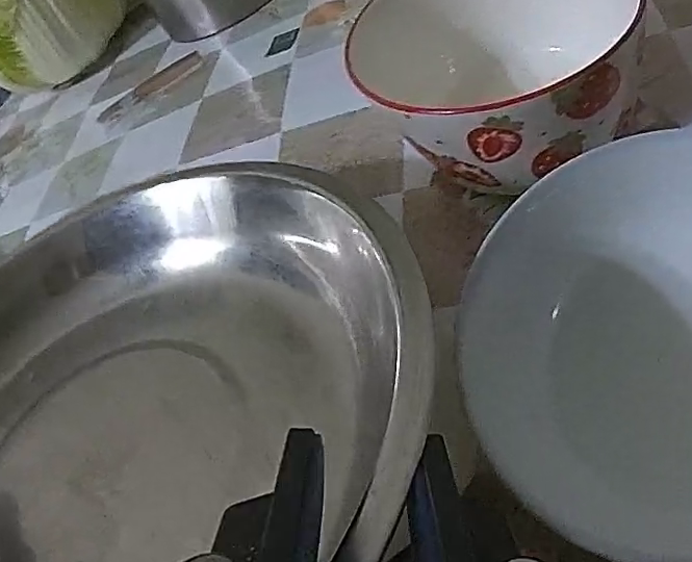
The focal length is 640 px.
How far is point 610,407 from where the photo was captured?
0.16 meters

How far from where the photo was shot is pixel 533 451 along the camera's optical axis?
0.458 ft

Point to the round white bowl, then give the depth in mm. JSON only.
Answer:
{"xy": [690, 350], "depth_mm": 157}

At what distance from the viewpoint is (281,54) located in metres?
0.37

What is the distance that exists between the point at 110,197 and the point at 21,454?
0.10m

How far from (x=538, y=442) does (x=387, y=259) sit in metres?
0.06

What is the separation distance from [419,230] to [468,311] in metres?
0.10

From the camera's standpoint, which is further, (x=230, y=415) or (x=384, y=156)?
(x=384, y=156)

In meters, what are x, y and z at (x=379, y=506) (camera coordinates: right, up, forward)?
(0.006, -0.039, 0.106)

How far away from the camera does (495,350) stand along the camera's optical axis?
152 millimetres

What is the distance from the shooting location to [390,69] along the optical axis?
0.785 ft

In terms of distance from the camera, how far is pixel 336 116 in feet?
1.01

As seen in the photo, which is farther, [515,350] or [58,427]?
[58,427]

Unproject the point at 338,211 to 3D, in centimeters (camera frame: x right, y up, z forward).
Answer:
(-0.2, 1.9, 17.3)

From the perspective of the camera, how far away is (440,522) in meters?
0.09

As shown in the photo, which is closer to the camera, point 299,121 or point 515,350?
point 515,350

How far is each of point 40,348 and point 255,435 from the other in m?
0.11

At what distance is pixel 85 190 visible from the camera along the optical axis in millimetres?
383
